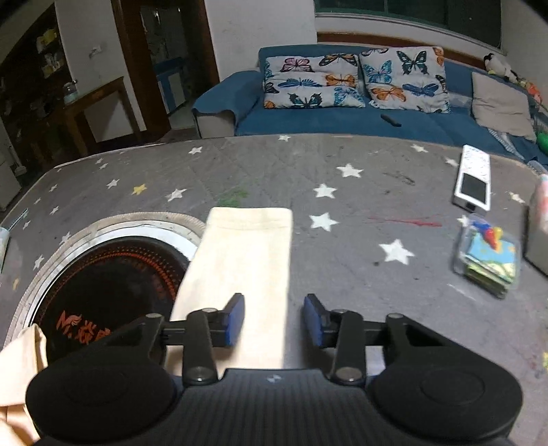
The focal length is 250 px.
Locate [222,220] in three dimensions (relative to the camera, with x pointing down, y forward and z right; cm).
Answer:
(-1.5, 22.2, -4.6)

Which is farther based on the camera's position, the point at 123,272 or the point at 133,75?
the point at 133,75

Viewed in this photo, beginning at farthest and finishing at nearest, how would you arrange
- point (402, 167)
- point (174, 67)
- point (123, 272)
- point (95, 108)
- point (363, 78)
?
point (174, 67)
point (95, 108)
point (363, 78)
point (402, 167)
point (123, 272)

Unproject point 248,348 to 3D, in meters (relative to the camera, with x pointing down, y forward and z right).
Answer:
(0.070, 0.148, -0.017)

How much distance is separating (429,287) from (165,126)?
9.275 ft

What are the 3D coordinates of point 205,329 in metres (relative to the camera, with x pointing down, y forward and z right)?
(0.031, 0.079, -0.023)

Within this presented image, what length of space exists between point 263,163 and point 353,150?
0.124m

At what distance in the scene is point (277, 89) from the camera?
4.559ft

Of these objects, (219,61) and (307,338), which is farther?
(219,61)

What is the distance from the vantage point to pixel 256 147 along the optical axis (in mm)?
351

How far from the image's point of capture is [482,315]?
0.142 m

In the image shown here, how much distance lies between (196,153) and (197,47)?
3.893m

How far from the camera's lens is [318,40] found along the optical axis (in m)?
1.468

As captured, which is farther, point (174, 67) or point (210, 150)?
point (174, 67)

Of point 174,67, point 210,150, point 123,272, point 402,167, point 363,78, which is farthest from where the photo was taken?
point 174,67

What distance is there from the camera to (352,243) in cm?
21.0

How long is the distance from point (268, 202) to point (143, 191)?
0.184 metres

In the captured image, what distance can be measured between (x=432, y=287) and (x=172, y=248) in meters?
0.236

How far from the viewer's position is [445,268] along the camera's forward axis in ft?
0.585

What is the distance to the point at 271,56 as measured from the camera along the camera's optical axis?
1439 millimetres

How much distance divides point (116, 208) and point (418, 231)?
36.2cm

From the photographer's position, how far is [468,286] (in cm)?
16.3

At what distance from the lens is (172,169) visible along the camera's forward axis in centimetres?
34.1
